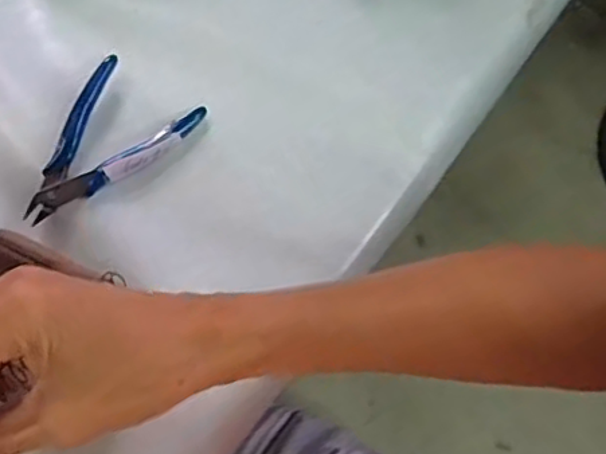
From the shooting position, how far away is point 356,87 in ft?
1.664

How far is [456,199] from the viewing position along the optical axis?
1.398m

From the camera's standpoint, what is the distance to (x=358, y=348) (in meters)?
0.333

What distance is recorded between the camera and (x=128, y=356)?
270mm

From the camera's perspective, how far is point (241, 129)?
47.0 centimetres

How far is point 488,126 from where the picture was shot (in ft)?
4.685

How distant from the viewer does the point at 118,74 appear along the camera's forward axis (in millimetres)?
465

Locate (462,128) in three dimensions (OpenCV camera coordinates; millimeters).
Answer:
(98, -65, 512)

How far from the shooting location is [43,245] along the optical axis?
39.4cm

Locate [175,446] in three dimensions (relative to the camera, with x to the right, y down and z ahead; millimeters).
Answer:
(-66, 108, 380)

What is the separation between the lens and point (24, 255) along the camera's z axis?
0.384 m

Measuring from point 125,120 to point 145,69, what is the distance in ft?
0.144

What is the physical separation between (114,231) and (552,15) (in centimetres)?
35.7

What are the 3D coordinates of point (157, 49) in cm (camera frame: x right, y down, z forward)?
(-9.8, -11.8, 48.4)
